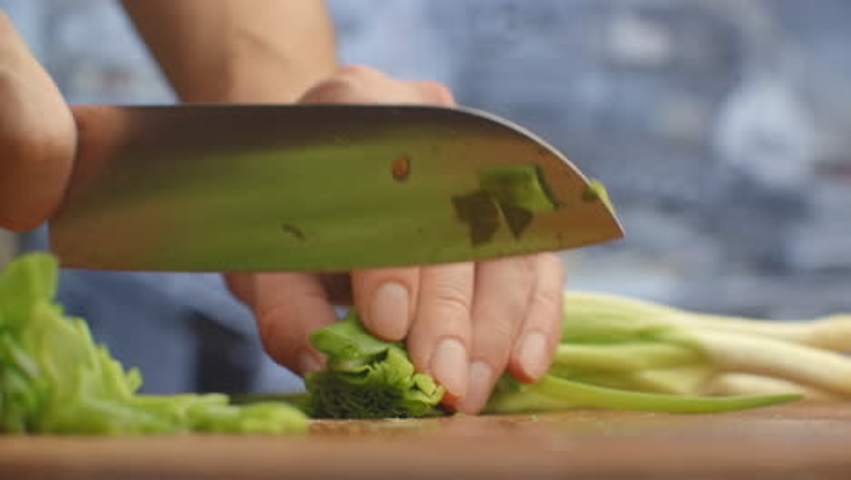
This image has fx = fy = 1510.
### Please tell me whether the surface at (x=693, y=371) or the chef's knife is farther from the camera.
The surface at (x=693, y=371)

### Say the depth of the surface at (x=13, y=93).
16.5 in

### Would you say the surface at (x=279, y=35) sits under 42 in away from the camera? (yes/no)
Yes

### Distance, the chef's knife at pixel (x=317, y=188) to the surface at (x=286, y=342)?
2.9 in

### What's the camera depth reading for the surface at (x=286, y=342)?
20.3 in

